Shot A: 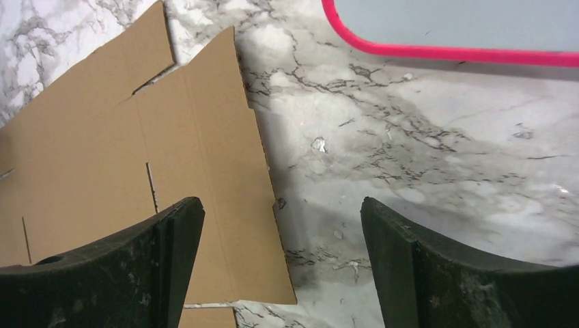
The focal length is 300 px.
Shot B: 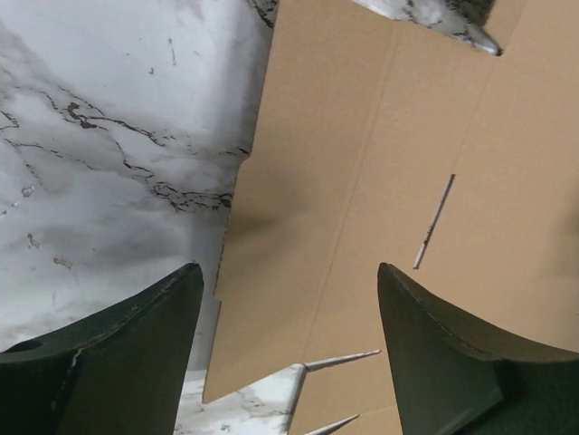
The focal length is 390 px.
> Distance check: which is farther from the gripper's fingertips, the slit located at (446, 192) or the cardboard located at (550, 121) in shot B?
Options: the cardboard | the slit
the cardboard
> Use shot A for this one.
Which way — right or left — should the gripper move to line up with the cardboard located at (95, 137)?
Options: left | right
left
